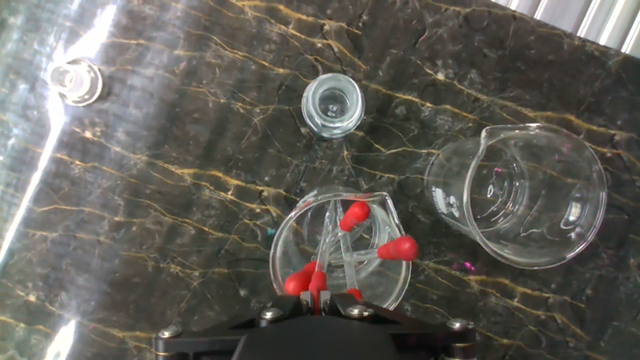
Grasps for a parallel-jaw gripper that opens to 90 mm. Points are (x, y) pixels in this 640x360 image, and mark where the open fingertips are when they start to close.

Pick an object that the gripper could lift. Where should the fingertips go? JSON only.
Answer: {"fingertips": [[501, 176], [566, 106]]}

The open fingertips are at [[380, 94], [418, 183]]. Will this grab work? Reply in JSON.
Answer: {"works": false, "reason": "misses"}

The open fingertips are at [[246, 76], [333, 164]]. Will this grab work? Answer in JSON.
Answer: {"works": false, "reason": "slips"}

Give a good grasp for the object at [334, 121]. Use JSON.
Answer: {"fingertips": [[287, 98], [375, 118]]}

